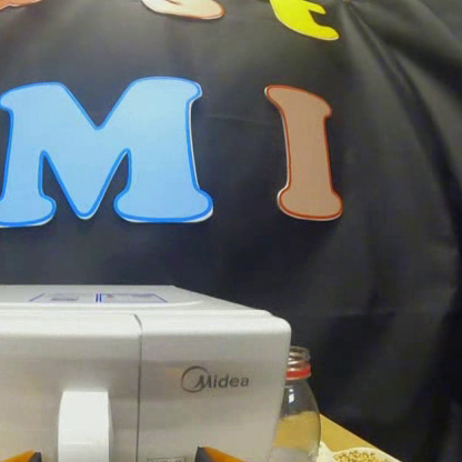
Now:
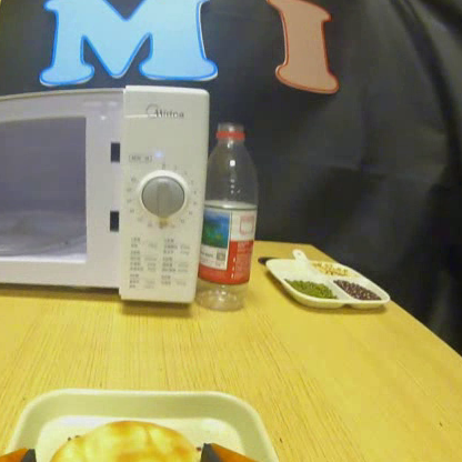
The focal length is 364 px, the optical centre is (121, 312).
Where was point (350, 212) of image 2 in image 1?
[356, 365]
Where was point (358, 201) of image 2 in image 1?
[365, 349]
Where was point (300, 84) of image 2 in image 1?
[303, 213]
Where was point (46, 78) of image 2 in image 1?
out of view
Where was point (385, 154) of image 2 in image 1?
[394, 288]
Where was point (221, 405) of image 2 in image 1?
out of view
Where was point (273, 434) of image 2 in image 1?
out of view
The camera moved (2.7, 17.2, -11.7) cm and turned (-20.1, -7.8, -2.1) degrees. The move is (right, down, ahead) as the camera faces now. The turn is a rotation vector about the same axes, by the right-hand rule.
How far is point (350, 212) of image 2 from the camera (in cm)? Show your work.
Match in image 1: (356, 365)
Lens distortion: too large to triangulate
Estimated depth ~ 61.3 cm
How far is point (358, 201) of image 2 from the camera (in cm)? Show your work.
Match in image 1: (365, 349)
Lens distortion: too large to triangulate
Estimated depth ~ 59.7 cm
